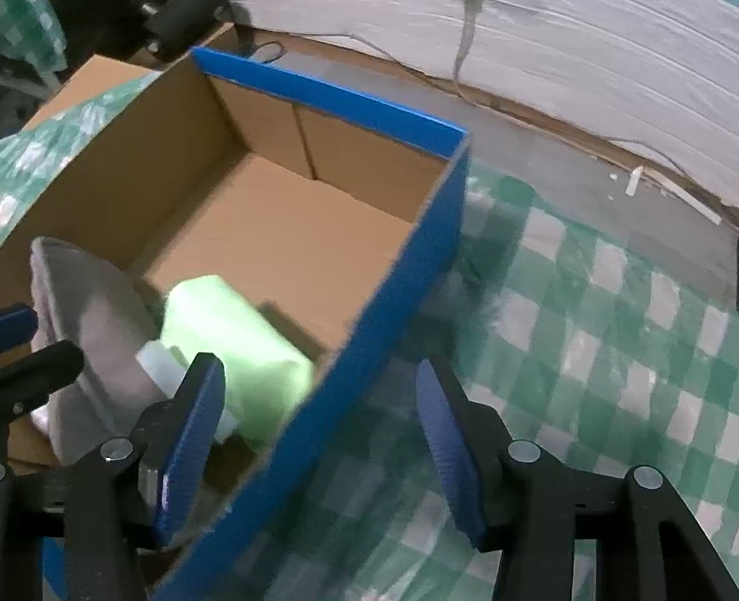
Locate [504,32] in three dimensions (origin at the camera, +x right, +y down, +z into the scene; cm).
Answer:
(26.0, -47.3, 67.9)

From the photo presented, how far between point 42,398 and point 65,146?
40.5cm

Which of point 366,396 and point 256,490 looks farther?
point 366,396

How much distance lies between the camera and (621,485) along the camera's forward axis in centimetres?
7.4

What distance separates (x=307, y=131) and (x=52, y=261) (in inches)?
7.60

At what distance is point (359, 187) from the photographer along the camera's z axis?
1.044 feet

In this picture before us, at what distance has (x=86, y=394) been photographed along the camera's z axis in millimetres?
203

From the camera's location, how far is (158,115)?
0.283 metres

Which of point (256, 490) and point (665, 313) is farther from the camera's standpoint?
point (665, 313)

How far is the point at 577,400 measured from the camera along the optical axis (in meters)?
0.266

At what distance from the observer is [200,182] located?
35.4cm

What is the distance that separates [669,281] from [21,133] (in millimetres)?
675

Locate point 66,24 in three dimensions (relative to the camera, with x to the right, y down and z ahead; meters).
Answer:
(-0.633, -0.576, 0.645)

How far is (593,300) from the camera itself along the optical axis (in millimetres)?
283

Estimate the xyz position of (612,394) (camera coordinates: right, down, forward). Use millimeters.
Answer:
(165, 66, 267)

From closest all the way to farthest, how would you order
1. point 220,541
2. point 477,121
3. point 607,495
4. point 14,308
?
point 607,495 → point 14,308 → point 220,541 → point 477,121

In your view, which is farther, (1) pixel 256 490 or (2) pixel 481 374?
(2) pixel 481 374

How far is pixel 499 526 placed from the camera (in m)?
0.069

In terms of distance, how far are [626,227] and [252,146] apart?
2.281 feet

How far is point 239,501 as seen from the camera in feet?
0.519

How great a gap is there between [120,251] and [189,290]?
0.374ft

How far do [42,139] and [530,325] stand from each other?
1.715 feet

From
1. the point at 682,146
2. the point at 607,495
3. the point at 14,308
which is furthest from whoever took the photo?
the point at 682,146
